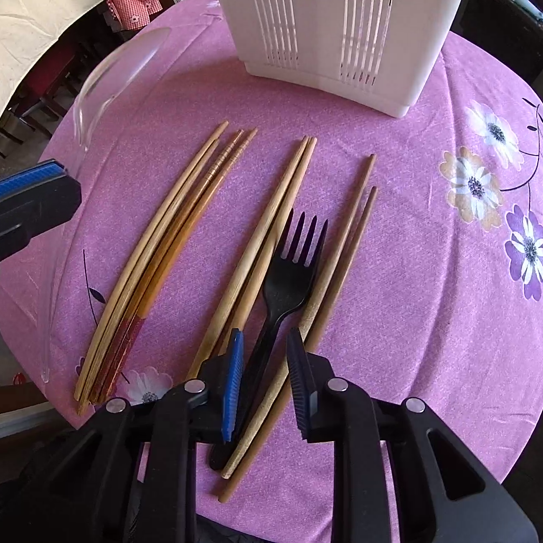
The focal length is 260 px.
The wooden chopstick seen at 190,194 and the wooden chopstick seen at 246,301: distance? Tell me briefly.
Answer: Roughly 79 mm.
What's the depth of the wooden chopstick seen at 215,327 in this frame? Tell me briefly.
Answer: It's roughly 140 mm from the lens.
